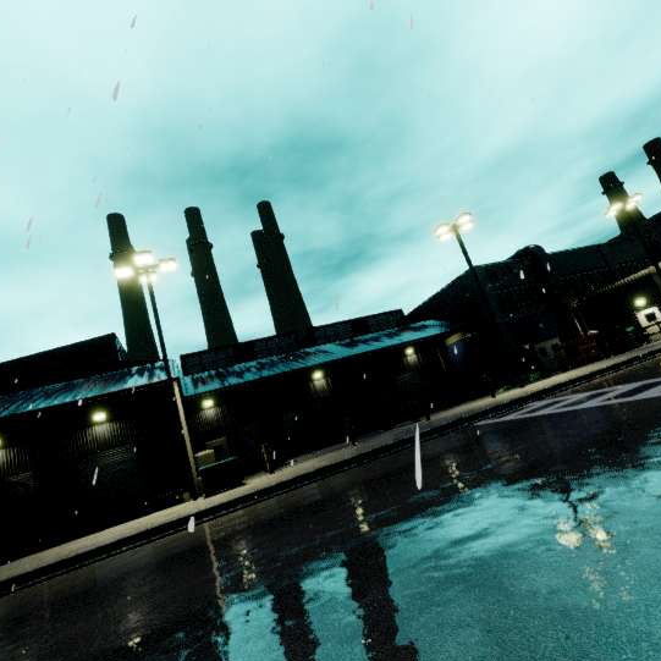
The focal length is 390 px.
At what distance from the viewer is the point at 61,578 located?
327 inches

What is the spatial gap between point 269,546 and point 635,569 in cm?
452

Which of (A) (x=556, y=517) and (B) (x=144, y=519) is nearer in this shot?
(A) (x=556, y=517)

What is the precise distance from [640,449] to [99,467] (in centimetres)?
2466

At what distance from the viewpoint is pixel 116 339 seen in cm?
2481

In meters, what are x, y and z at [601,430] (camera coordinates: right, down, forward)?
(4.37, 1.63, 6.41)

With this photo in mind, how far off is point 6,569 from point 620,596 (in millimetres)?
14837

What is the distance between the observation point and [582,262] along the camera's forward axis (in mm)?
37707

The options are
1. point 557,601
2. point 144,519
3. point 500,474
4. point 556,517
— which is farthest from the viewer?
point 144,519

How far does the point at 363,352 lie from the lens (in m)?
28.8

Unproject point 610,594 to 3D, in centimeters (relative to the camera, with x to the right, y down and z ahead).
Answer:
(158, 150, 224)

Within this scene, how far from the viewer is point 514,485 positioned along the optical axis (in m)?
4.87

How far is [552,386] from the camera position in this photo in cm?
1541

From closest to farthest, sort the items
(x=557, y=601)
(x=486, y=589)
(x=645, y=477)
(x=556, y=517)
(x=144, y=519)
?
(x=557, y=601), (x=486, y=589), (x=556, y=517), (x=645, y=477), (x=144, y=519)

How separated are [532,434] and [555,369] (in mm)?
28365

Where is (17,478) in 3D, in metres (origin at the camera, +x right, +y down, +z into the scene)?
(-16.70, 7.92, 20.41)

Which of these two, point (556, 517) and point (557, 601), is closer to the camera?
point (557, 601)

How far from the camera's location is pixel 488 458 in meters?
6.97

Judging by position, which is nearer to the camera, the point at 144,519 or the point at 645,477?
the point at 645,477

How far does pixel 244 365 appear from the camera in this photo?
30.8 m

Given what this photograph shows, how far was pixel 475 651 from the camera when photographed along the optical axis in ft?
6.87

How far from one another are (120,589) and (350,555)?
13.1 feet

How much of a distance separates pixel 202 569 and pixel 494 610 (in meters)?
4.46
